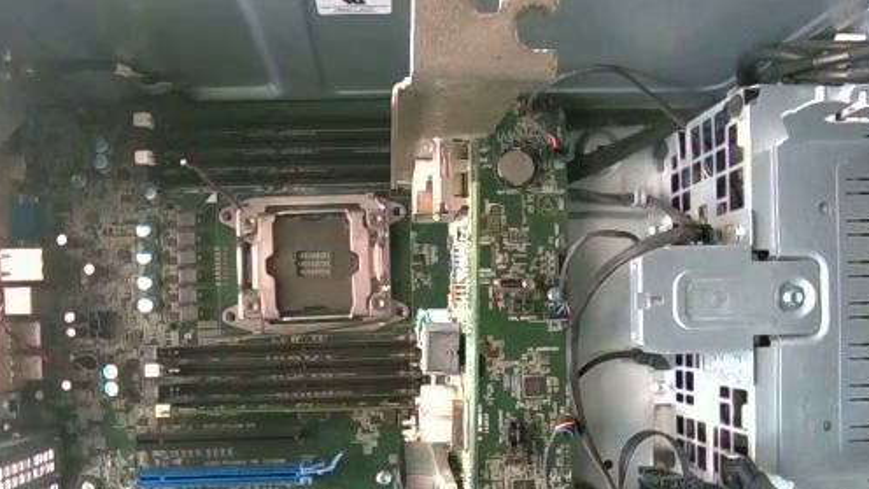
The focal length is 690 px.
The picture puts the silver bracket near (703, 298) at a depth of 31.2 cm.
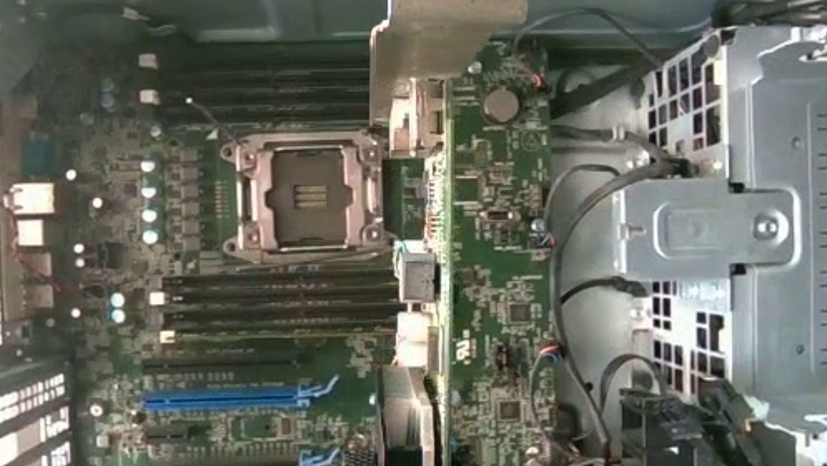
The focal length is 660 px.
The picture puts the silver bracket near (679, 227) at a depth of 31.2 cm.
